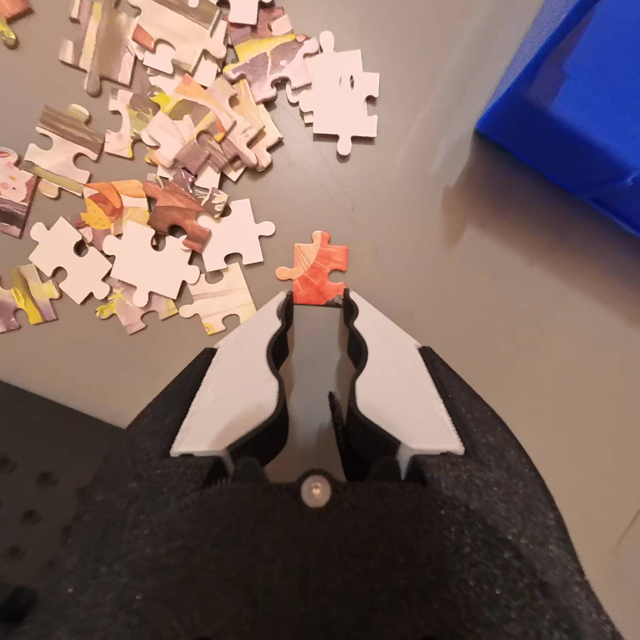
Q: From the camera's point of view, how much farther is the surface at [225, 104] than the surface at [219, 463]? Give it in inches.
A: About 2.9 inches.
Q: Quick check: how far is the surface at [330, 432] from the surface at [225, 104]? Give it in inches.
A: About 7.4 inches.
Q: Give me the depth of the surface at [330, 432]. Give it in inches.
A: About 6.6 inches.
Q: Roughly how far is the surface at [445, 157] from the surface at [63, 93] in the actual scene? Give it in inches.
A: About 8.0 inches.
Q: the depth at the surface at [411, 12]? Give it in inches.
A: About 5.5 inches.
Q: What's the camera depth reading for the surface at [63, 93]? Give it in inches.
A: About 5.3 inches.
